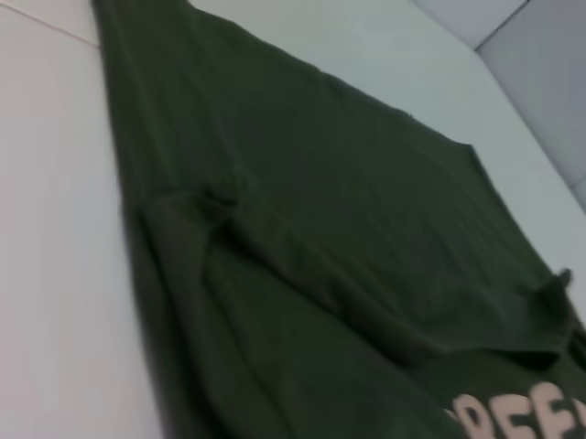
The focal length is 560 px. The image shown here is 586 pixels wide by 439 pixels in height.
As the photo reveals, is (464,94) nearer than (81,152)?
No

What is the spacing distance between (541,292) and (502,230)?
0.259 ft

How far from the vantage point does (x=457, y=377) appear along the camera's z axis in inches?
14.62

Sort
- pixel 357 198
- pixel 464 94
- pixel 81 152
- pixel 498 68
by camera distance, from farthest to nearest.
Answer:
pixel 498 68 → pixel 464 94 → pixel 357 198 → pixel 81 152

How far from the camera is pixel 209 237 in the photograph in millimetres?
292

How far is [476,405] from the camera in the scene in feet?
1.200

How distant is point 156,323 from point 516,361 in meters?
0.313

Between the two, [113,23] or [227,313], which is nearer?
[227,313]

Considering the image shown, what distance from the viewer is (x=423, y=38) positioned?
3.058 feet

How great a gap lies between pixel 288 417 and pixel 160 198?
0.126 metres

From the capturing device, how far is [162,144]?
0.318 meters

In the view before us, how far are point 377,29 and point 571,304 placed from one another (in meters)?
0.443

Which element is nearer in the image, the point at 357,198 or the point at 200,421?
the point at 200,421

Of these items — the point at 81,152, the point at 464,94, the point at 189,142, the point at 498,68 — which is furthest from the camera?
the point at 498,68

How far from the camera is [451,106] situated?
78.9 cm

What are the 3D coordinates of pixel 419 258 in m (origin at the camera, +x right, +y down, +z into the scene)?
(0.105, 0.028, 0.441)

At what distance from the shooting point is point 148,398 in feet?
0.722

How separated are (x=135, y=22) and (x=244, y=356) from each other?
0.246 meters

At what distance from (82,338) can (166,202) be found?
0.301 ft

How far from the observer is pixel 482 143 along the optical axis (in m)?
0.772

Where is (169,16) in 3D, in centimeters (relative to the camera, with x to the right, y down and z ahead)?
(-8.7, -15.4, 41.7)

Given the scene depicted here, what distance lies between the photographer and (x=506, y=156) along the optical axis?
814mm

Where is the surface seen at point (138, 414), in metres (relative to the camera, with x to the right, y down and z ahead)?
(-0.056, 0.073, 0.214)
